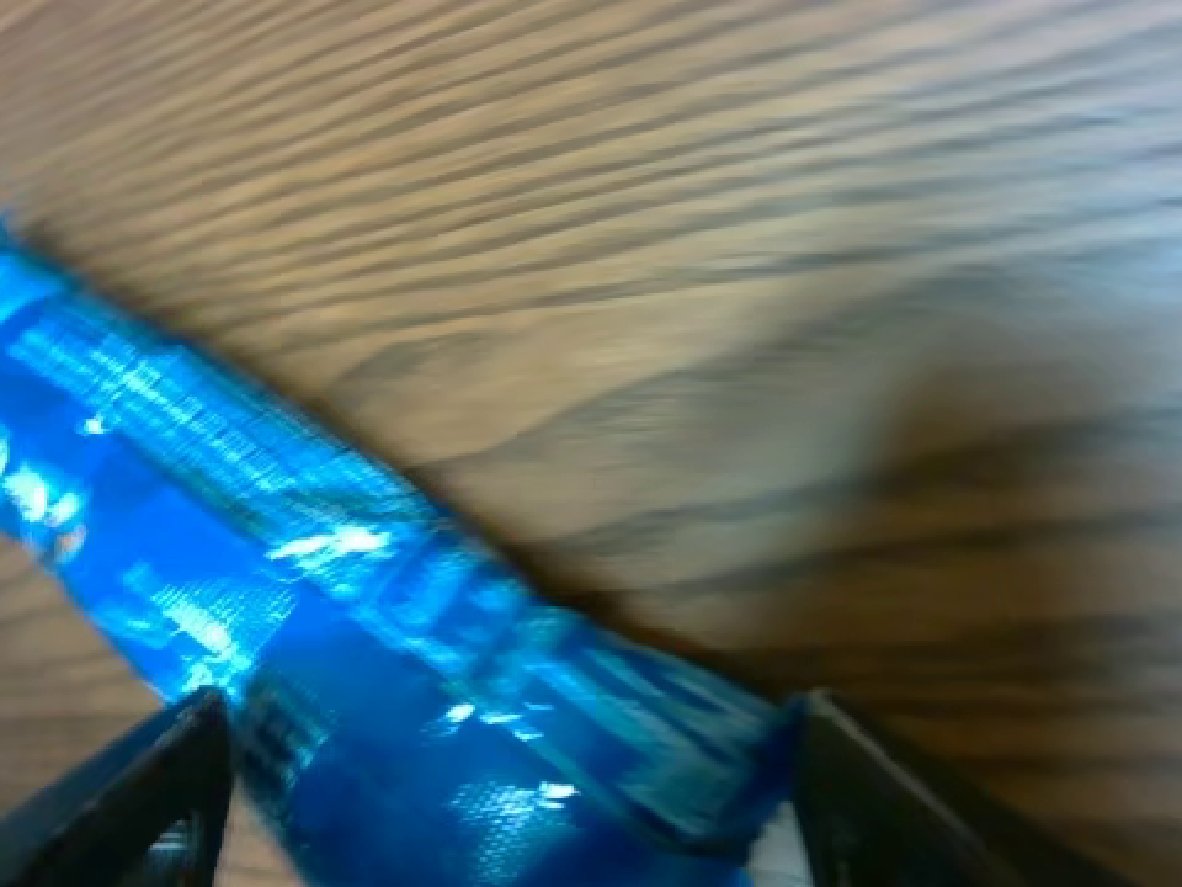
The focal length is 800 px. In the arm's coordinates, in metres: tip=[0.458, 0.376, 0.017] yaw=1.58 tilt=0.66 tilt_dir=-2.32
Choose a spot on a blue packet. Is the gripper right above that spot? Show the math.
Blue packet: at (486, 750)
Going straight down, the gripper lands at: (508, 733)
Error right in the image ≈ 0.000 m
Error up in the image ≈ 0.000 m
Image right, in the arm's axes = (cos(yaw), sin(yaw)) = (cos(1.58), sin(1.58)) = (-0.009, 1.000)
Image up, in the arm's axes = (-sin(yaw), cos(yaw)) = (-1.000, -0.009)
Move = error right × image right + error up × image up = 0.000 × (-0.009, 1.000) + 0.000 × (-1.000, -0.009) = (0.000, 0.000) m
New position = tip + move = (0.458, 0.376) + (0.000, 0.000) = (0.458, 0.376) m
Length of the move = √(0.000² + 0.000²) = 0.000 m
Lined up (within 0.02 m)? 0.000 < 0.02, so yes
